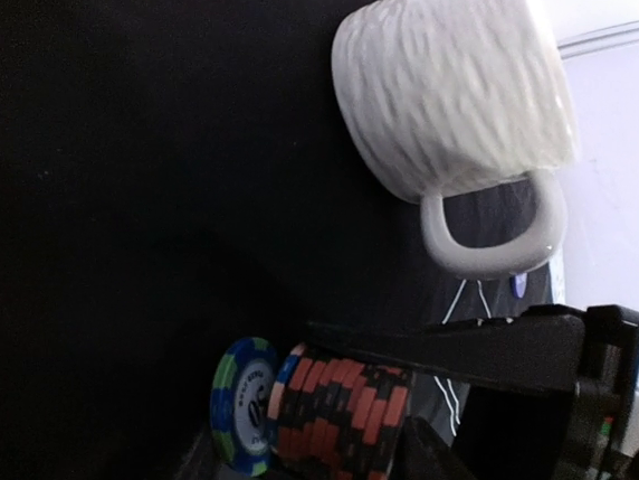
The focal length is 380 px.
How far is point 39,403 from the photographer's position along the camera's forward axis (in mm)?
65

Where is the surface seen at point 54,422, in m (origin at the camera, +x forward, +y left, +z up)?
(0.067, 0.062, -0.043)

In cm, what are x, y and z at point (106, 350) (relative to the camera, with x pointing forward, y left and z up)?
(8.0, 5.1, -2.7)

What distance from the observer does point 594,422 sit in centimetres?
7.7

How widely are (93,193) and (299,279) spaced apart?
71 mm

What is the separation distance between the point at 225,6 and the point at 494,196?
0.794 feet

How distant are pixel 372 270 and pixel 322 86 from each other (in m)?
0.077

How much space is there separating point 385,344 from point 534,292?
1.143 ft

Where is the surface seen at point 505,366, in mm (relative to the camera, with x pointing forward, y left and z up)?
(85, -47, -31)

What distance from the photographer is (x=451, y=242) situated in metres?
0.160

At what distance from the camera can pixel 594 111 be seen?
20.63 inches

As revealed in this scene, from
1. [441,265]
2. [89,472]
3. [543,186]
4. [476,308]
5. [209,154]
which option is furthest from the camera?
[476,308]

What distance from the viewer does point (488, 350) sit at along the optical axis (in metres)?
0.087

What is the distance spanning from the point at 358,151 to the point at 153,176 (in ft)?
0.290

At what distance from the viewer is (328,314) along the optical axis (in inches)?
5.31

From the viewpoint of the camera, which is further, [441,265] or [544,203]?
[441,265]

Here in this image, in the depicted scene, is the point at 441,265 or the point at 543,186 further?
the point at 441,265

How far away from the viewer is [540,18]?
0.095 meters

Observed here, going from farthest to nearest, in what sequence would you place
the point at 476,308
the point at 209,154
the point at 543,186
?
the point at 476,308 > the point at 543,186 > the point at 209,154

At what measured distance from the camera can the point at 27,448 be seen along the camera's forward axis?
6.1 cm

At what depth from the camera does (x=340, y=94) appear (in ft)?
0.471

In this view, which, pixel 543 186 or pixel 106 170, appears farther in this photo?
pixel 543 186

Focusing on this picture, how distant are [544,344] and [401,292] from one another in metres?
0.089
